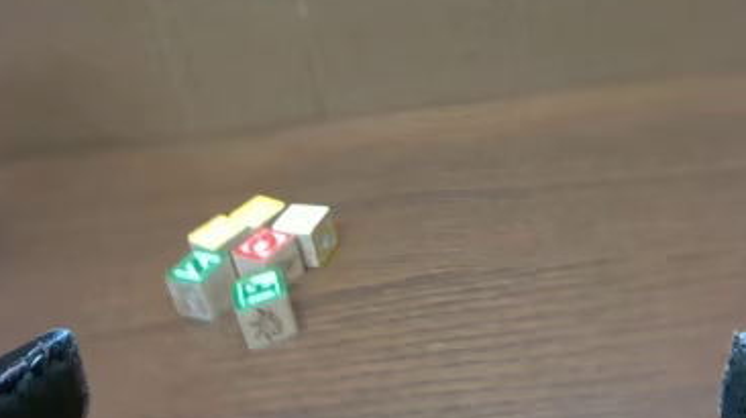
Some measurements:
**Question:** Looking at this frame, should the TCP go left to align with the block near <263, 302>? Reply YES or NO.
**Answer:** YES

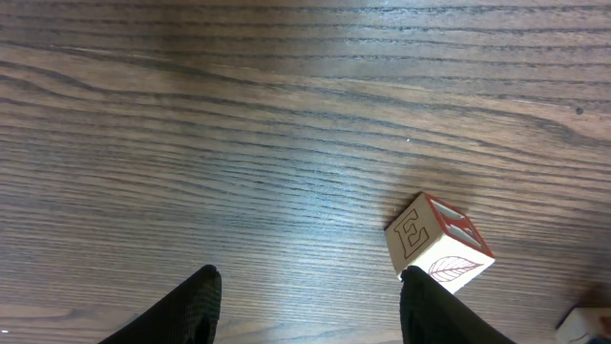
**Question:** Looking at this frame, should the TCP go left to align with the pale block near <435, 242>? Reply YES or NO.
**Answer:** NO

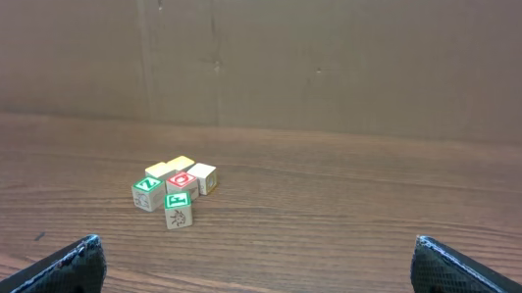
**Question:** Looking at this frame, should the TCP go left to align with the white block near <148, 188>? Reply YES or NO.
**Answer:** YES

